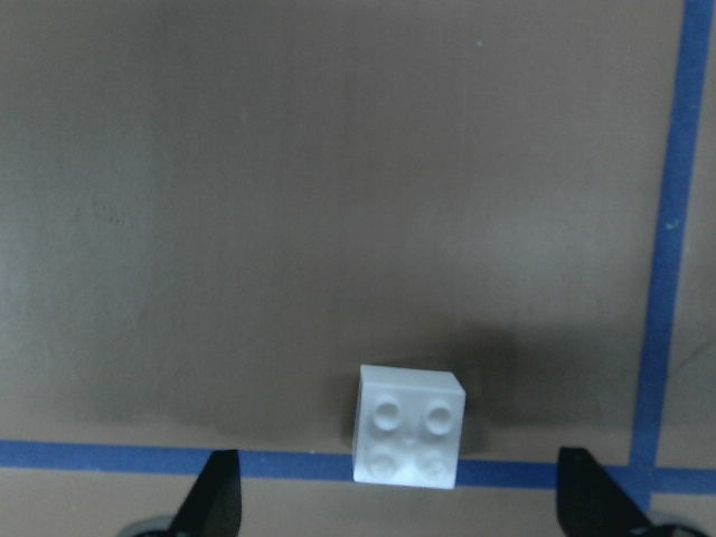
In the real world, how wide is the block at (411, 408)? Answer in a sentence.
The breadth of the block at (411, 408) is about 31 mm.
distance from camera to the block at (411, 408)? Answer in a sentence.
The block at (411, 408) is at a depth of 155 mm.
